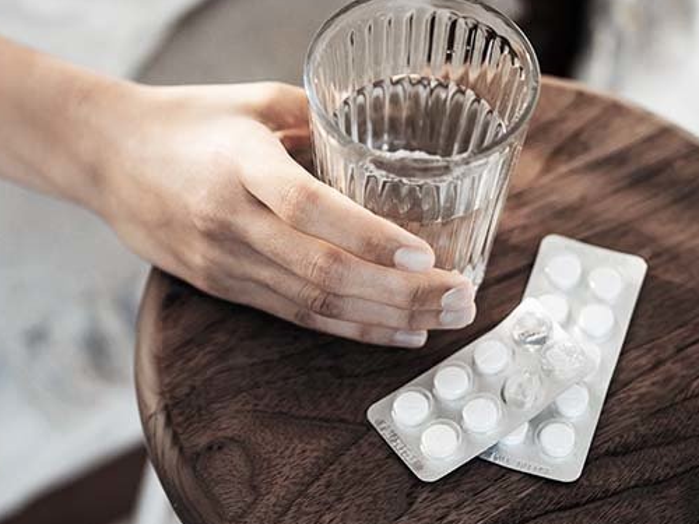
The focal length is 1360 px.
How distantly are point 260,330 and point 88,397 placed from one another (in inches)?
14.1

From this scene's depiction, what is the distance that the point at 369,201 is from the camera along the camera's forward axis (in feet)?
1.82

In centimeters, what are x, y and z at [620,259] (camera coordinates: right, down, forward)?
(12, 0, 61)

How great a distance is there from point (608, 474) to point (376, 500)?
93mm

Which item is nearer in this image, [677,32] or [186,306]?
[186,306]

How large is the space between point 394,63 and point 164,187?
0.11 metres

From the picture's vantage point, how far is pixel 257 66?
89 cm

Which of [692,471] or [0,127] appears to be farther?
[0,127]

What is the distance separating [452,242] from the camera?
0.57 m

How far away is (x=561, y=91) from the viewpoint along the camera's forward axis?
68cm

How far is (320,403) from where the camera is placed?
0.56 meters

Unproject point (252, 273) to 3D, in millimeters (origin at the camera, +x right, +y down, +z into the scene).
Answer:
(-41, 5, 568)

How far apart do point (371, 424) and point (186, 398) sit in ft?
0.26

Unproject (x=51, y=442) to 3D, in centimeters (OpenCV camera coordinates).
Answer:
(-21, 13, 93)

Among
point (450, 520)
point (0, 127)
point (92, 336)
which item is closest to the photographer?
point (450, 520)

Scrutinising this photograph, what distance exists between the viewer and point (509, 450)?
1.81 ft

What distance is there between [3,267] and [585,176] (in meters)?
0.41

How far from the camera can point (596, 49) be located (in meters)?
1.00

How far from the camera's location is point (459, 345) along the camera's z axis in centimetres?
59

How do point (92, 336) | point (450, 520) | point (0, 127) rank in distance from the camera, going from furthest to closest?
1. point (92, 336)
2. point (0, 127)
3. point (450, 520)

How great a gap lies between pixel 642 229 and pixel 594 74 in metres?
0.41

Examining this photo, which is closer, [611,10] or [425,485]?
[425,485]

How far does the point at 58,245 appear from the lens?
2.89 feet
